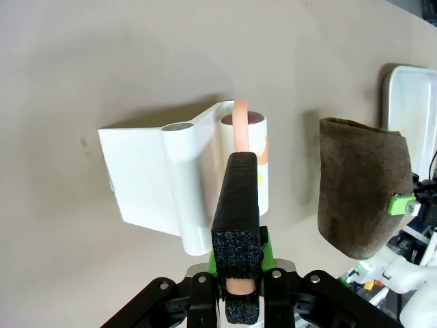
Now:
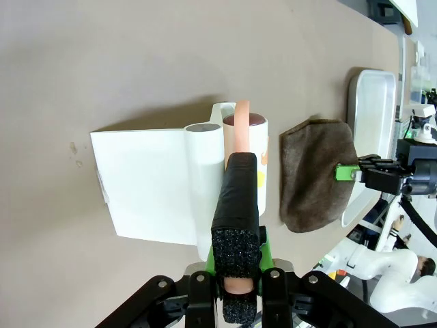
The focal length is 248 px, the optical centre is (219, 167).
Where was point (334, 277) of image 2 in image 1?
[370, 287]
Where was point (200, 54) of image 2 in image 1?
[201, 54]
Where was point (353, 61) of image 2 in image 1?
[385, 59]
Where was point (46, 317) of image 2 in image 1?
[58, 287]
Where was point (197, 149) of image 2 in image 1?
[168, 146]
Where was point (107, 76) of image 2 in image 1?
[111, 80]
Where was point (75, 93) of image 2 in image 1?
[84, 96]
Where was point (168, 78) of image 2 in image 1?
[169, 79]
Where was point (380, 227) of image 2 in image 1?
[428, 238]
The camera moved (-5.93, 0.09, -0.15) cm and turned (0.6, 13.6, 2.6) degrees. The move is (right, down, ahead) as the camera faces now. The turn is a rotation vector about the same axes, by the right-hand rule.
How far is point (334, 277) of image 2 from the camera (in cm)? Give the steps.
Same point in image 1: (370, 287)
Lens distortion: too large to triangulate
Depth by eye ~ 95.9 cm
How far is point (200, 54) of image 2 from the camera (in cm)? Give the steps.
Same point in image 1: (201, 54)
Lens distortion: too large to triangulate
Depth by eye ~ 22.4 cm
